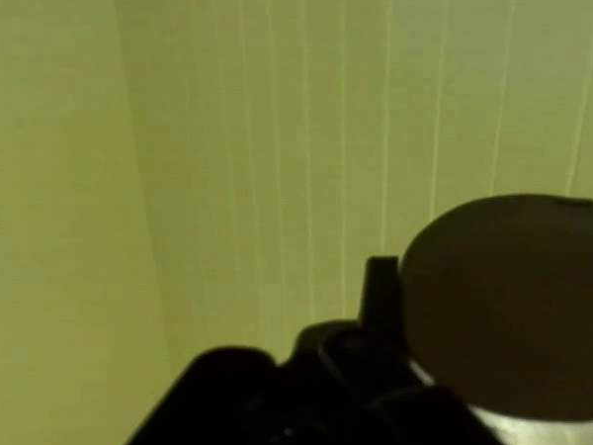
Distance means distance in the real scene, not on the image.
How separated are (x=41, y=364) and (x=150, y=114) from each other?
0.65 metres

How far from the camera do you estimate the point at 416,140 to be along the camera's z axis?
719 mm

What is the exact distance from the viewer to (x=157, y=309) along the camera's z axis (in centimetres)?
175.4

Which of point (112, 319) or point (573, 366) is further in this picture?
point (112, 319)

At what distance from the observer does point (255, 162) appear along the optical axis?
1.07m

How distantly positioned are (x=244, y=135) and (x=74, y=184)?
585 millimetres

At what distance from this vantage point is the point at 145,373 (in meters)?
1.82

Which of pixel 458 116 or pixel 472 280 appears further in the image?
pixel 458 116

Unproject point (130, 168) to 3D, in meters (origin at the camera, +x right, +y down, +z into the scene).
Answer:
(-0.337, -0.113, 1.562)

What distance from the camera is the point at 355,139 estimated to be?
0.82 m

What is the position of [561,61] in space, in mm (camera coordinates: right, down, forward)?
(201, -122, 527)

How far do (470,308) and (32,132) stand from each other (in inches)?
55.75

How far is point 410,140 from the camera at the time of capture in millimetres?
725

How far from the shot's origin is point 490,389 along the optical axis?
4.85 inches

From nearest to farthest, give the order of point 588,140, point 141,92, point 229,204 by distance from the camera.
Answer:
point 588,140
point 229,204
point 141,92

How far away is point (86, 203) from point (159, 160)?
0.21 metres

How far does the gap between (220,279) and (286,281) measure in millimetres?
277

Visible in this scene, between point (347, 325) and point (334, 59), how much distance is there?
27.71 inches

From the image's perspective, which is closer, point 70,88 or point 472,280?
point 472,280

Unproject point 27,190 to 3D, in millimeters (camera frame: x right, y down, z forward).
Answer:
(-514, -64, 1489)

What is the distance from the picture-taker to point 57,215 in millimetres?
1539

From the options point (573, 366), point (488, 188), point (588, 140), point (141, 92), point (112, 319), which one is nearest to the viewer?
point (573, 366)

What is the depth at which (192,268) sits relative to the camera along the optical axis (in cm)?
146.7
